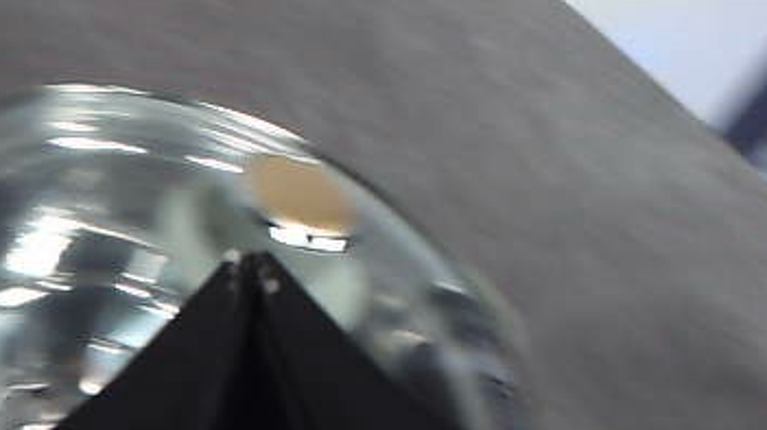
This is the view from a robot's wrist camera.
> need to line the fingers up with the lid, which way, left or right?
left
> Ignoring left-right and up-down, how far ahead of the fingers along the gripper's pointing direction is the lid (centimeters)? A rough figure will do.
20
